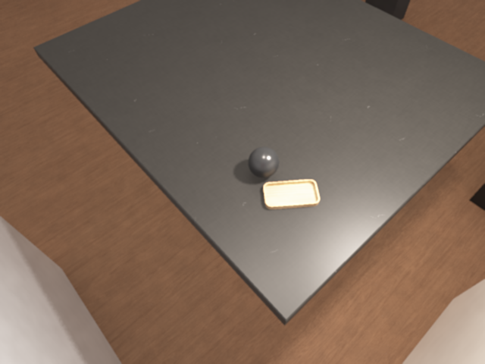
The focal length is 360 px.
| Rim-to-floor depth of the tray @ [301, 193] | 0.008 m |
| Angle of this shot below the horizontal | 56° |
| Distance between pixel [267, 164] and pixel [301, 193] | 0.083 m |
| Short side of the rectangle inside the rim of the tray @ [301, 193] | 0.046 m |
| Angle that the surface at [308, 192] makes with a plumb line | 90° |
